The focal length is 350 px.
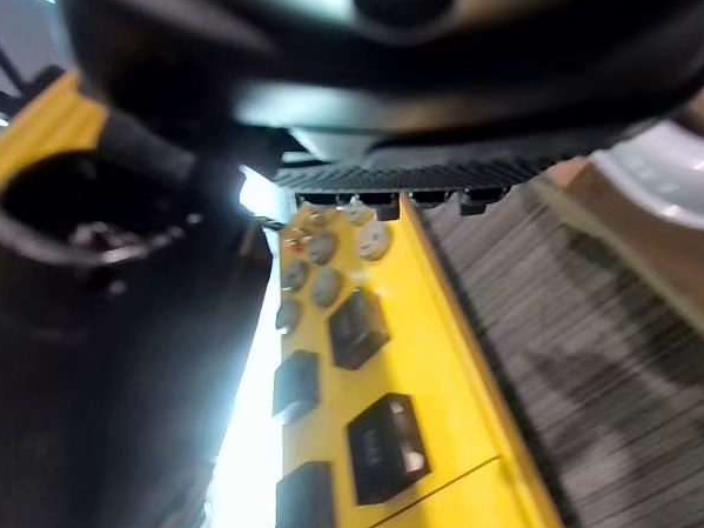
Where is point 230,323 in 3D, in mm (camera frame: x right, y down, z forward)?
(-21, 11, 64)

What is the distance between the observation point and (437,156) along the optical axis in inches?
2.47

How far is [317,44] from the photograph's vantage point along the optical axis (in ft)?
0.147

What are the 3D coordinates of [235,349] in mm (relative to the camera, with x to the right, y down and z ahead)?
(-23, 17, 71)

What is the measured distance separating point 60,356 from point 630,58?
0.347 ft

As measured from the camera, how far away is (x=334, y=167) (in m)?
0.069

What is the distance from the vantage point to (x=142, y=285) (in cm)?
5.0

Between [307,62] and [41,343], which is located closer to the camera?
[307,62]

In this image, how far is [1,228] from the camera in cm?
6.2

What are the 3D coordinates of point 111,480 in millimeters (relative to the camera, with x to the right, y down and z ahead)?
(-36, 33, 55)

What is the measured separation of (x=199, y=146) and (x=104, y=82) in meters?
0.015

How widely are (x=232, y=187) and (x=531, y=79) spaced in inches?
1.82

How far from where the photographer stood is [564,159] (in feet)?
0.215

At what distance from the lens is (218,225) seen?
0.181 feet

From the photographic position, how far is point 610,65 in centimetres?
4.6

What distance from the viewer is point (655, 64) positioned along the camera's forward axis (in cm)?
4.6

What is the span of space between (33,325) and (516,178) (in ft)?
0.328

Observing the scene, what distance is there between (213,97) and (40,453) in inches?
1.98

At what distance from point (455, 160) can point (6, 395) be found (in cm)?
7.4
